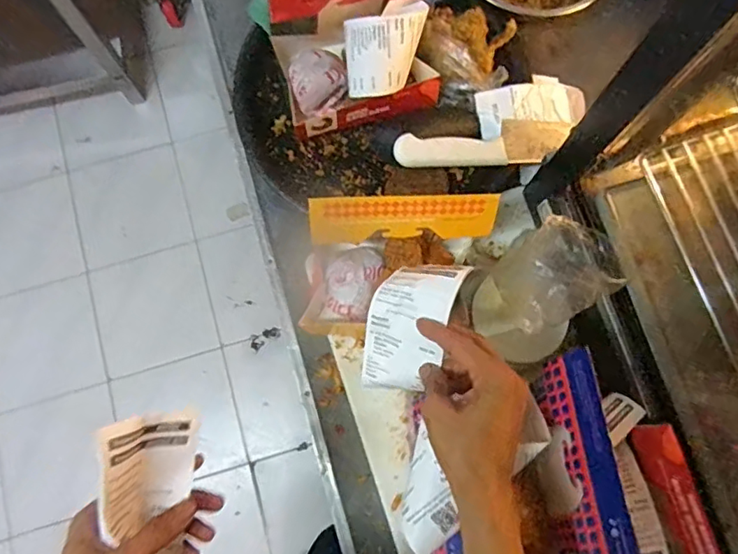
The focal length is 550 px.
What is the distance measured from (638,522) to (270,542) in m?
1.005

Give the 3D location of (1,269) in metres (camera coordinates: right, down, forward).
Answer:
(-0.969, -0.020, 1.441)

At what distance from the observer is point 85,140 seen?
147.0 centimetres

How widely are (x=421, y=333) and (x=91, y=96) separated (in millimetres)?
1424

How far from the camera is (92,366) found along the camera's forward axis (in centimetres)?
136.9

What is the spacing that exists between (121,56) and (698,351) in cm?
150.6

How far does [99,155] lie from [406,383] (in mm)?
1321

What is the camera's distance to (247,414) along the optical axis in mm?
1361

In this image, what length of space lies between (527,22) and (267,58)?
346 mm

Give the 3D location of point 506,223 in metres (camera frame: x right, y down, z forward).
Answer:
(0.165, -0.064, 0.665)

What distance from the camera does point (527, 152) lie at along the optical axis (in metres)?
0.635

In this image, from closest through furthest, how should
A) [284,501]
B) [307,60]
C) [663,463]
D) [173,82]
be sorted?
[663,463] → [307,60] → [284,501] → [173,82]

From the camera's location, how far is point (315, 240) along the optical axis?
517 millimetres

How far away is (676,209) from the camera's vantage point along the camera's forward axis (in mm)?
524

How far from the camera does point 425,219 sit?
50.9 centimetres

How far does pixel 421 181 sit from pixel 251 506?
1.002 meters

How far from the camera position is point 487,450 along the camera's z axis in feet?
1.300

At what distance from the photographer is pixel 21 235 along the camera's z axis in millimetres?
1449

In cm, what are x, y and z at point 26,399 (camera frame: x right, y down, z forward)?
(-84.7, 30.3, 135.2)

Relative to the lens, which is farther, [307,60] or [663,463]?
[307,60]

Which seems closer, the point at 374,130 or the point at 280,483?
the point at 374,130

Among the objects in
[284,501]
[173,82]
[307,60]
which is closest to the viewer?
[307,60]
